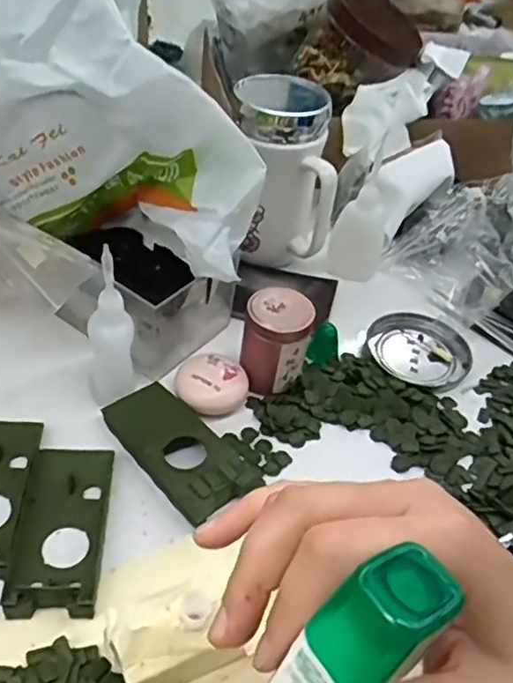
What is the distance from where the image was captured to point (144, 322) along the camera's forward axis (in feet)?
1.36

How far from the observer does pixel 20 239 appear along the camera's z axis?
0.42 m

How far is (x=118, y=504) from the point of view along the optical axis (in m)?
0.38

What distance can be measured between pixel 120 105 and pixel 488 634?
0.33 metres

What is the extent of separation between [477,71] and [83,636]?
23.81 inches

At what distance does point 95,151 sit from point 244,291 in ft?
0.57

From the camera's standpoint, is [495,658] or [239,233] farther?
[239,233]

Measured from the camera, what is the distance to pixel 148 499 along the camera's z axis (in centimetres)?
38.1

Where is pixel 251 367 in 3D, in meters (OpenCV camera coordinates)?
(-0.004, 0.018, 0.445)

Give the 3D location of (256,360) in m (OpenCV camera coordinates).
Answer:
(-0.001, 0.014, 0.441)

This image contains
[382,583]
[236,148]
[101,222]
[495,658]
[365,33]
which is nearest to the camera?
[382,583]

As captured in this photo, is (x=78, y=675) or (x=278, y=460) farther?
(x=278, y=460)

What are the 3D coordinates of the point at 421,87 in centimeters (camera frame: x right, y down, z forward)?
(15.4, -23.7, 61.5)

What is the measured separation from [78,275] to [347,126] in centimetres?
31.6

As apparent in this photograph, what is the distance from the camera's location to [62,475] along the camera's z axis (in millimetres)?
376

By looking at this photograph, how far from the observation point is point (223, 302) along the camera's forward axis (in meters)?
0.49

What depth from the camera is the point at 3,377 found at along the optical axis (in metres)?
0.44

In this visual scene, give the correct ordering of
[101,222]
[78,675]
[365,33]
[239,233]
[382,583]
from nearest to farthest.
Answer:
[382,583] < [78,675] < [239,233] < [101,222] < [365,33]

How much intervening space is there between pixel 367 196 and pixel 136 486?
0.30 m

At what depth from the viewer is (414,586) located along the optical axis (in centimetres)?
16.4

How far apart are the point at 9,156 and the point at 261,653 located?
33.7 centimetres

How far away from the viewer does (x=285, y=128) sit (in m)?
0.48

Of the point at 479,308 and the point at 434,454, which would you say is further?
the point at 479,308
